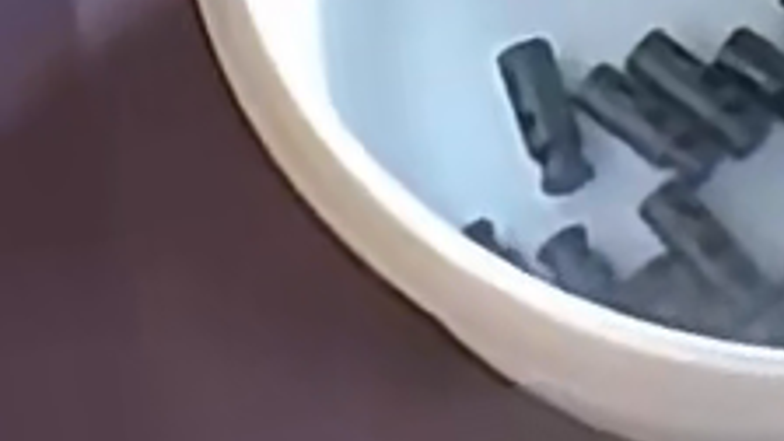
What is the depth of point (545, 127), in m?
0.320
